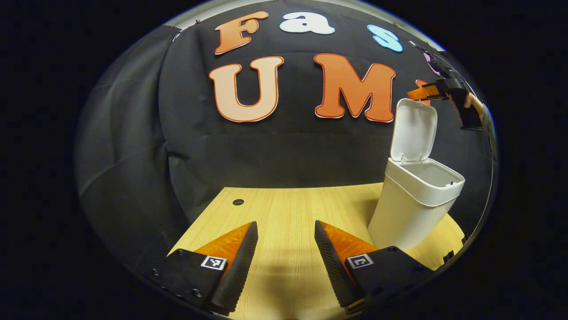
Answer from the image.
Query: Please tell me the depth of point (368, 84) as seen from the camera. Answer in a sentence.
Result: In camera coordinates, point (368, 84) has a depth of 15.7 in.
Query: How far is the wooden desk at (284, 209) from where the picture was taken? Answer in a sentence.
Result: The wooden desk at (284, 209) sits 22.1 in from the camera.
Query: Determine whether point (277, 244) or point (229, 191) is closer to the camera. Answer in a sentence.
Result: Out of point (277, 244) and point (229, 191), closest to the camera is point (277, 244).
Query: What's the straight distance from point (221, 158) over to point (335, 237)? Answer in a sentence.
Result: The straight-line distance between point (221, 158) and point (335, 237) is 22.9 in.
